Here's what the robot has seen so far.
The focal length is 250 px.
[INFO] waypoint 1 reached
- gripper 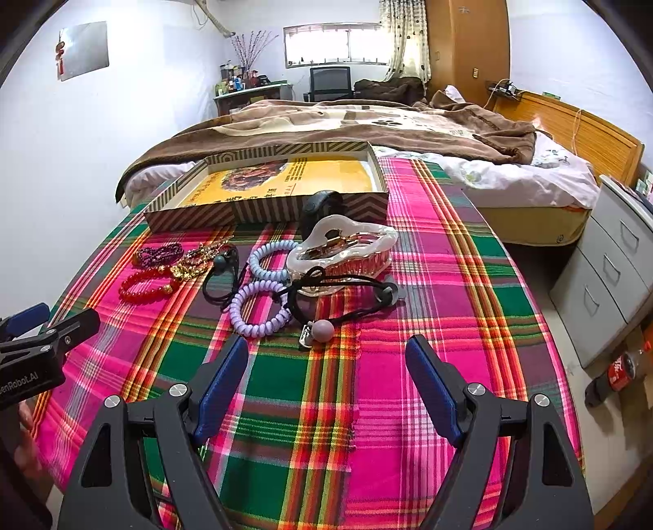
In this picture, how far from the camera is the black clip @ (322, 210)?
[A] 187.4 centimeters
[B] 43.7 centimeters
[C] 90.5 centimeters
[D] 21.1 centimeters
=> D
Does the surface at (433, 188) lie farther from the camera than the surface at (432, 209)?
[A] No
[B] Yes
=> B
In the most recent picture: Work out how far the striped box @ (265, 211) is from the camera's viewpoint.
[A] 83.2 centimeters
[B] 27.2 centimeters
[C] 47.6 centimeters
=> B
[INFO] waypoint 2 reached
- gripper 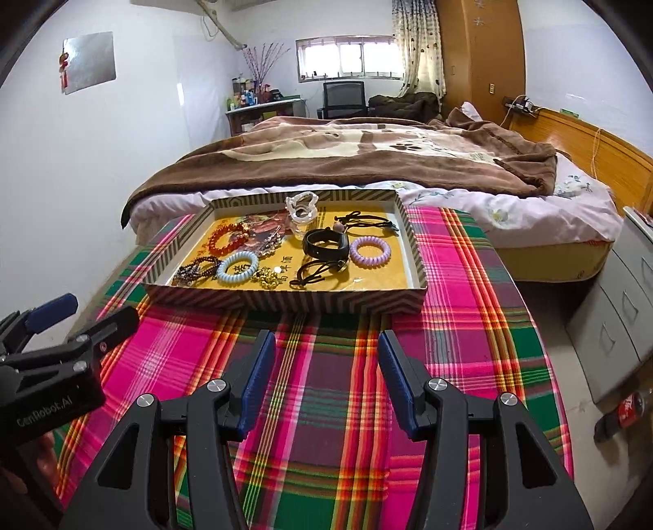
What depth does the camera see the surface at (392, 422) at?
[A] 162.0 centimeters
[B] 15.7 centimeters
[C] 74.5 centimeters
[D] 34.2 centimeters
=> B
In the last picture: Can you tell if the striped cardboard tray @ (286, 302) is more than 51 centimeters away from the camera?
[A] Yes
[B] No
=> B
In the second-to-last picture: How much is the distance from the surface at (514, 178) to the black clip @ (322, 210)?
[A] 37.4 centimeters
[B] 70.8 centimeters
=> B
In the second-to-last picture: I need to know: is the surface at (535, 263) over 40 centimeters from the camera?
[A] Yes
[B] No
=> A
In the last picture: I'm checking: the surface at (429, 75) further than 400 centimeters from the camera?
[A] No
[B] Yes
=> A
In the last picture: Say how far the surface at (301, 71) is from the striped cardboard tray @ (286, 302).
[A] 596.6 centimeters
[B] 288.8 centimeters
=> B
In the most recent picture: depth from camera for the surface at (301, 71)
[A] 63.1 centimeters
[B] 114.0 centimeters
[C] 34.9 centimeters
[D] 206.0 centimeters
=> D
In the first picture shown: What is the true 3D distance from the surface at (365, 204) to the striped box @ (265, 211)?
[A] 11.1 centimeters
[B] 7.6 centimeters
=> A
